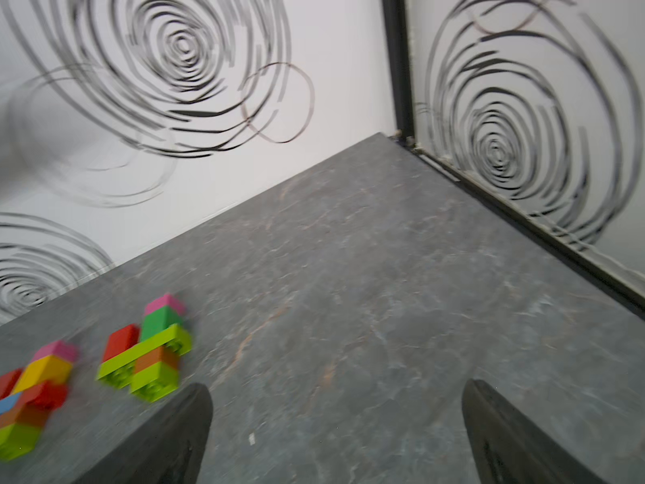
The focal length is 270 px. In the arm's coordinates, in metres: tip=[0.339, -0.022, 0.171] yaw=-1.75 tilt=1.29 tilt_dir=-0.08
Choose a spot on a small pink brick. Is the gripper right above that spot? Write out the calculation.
Small pink brick: at (168, 299)
Spot straight below the gripper: (407, 476)
Gap right in the image: about -0.280 m
Gap up in the image: about 0.176 m
Image right, in the arm's axes = (cos(yaw), sin(yaw)) = (cos(-1.75), sin(-1.75)) = (-0.178, -0.984)
Image up, in the arm's axes = (-sin(yaw), cos(yaw)) = (0.984, -0.178)
Move = gap right * image right + gap up * image up = -0.280 * (-0.178, -0.984) + 0.176 * (0.984, -0.178) = (0.223, 0.244) m
Goal = tip + move = (0.339, -0.022) + (0.223, 0.244) = (0.562, 0.222) m
Distance to move = sqrt(0.223^2 + 0.244^2) = 0.331 m
Lined up (within 0.02 m)? 0.331 >= 0.02, so no
